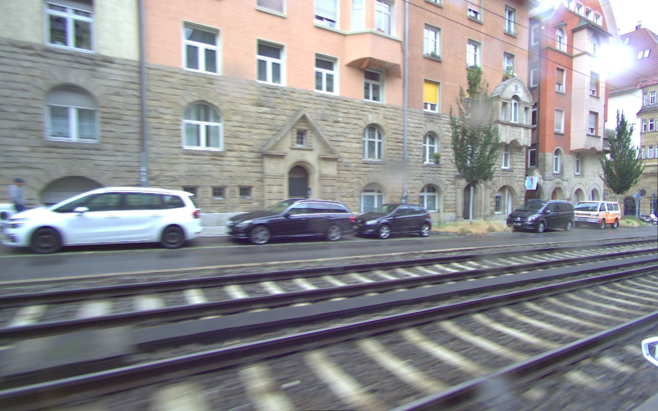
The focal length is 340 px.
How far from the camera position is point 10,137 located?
11439 mm

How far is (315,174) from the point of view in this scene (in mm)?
17408

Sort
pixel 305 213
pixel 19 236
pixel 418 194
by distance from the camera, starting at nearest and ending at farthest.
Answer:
pixel 19 236, pixel 305 213, pixel 418 194

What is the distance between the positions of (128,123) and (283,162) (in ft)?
21.5

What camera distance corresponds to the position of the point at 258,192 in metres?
16.0

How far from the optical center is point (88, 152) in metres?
12.5

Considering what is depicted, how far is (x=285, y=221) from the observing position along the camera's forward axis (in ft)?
37.3

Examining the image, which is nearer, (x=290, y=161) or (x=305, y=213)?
(x=305, y=213)

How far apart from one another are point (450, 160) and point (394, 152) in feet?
10.6

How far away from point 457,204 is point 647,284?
1613cm

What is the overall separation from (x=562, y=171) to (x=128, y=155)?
33634 millimetres

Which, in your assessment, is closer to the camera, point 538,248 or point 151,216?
point 151,216

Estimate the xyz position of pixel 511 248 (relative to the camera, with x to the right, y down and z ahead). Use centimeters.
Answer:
(573, 123, 1073)

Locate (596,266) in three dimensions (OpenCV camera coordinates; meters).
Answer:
(6.62, 1.41, 8.42)

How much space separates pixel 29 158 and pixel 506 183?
28271mm

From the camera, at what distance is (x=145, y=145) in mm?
13447

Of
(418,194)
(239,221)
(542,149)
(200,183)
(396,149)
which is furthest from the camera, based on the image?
(542,149)

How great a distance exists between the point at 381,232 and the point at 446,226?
473cm

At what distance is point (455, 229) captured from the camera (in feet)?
54.5

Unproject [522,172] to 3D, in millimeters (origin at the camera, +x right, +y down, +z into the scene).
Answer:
(15432, -2750, 27325)

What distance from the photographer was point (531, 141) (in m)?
29.5

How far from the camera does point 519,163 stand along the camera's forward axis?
88.3ft

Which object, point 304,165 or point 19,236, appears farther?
point 304,165
